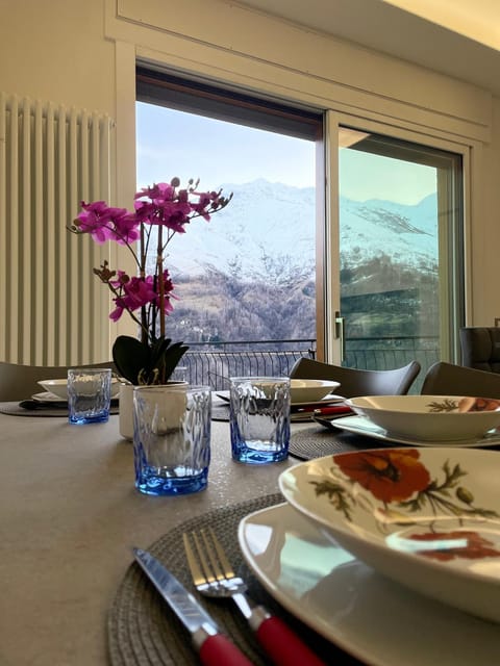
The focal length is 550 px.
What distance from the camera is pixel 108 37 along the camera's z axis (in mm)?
2730

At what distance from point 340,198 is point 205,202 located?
2984 millimetres

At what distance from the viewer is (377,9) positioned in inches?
123

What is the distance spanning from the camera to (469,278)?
14.2 feet

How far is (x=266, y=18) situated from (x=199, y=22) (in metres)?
0.45

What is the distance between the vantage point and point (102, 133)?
2703 mm

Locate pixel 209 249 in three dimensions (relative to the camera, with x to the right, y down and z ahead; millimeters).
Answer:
(-319, -667, 4355)

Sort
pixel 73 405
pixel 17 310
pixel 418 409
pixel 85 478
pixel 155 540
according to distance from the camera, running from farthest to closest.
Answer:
pixel 17 310 → pixel 73 405 → pixel 418 409 → pixel 85 478 → pixel 155 540

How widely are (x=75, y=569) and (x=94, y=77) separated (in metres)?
2.82

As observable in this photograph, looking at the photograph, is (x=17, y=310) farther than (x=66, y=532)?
Yes

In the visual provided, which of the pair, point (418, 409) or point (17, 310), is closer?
point (418, 409)

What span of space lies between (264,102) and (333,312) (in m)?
1.39

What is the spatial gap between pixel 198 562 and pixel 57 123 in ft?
8.77

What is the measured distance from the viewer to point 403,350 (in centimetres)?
401

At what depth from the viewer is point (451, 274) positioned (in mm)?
4340

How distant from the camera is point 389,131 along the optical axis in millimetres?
3807

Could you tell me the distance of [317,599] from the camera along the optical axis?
11.5 inches

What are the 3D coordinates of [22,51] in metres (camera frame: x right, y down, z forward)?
(-1.07, -1.32, 2.57)

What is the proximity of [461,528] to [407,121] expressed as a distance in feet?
12.9

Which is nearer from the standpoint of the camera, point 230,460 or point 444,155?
point 230,460

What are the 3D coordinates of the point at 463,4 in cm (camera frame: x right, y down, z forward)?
(138, -213, 354)

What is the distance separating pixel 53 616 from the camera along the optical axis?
33 cm

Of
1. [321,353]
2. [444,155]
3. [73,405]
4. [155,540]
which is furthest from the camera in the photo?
[444,155]
